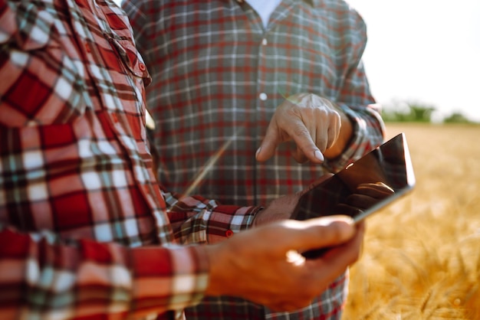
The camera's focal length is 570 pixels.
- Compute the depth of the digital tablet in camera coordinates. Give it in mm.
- ~800 mm
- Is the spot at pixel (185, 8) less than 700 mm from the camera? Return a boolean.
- False
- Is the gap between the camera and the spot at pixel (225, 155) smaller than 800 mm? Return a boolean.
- False
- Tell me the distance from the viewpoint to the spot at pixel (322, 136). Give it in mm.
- ~953 mm
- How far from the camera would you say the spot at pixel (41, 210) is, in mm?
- ~657 mm
